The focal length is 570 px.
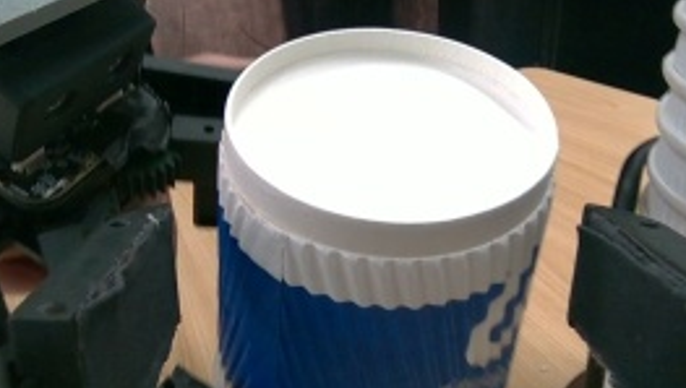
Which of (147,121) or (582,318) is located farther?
(147,121)

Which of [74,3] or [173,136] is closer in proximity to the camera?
[74,3]

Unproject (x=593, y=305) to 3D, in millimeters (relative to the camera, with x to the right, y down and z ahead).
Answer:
(39, 17, 89)

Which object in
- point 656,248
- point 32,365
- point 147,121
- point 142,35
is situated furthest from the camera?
point 147,121

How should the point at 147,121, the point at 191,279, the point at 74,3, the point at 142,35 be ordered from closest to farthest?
1. the point at 74,3
2. the point at 142,35
3. the point at 147,121
4. the point at 191,279

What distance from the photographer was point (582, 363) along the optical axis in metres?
0.276

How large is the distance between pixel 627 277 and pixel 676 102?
3.73 inches

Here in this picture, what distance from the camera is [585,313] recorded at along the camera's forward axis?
0.298 ft

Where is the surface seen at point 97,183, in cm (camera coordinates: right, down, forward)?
(-6.3, -0.3, 14.2)

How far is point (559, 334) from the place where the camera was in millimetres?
294

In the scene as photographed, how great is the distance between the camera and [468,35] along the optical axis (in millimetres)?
1471

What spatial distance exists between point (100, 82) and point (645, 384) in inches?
4.79

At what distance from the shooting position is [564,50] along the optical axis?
57.69 inches

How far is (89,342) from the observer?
6.3 cm

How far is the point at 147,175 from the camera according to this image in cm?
15.2

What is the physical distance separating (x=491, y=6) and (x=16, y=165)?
4.822 feet

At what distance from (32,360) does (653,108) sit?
22.82 inches

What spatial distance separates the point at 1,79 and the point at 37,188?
0.033 metres

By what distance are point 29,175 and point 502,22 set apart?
1502 millimetres

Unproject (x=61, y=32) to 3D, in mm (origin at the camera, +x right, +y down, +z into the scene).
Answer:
(-58, -33, 116)

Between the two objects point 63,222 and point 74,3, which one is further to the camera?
point 63,222

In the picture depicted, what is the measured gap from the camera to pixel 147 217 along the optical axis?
85 millimetres

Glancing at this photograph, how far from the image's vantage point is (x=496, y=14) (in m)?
1.467
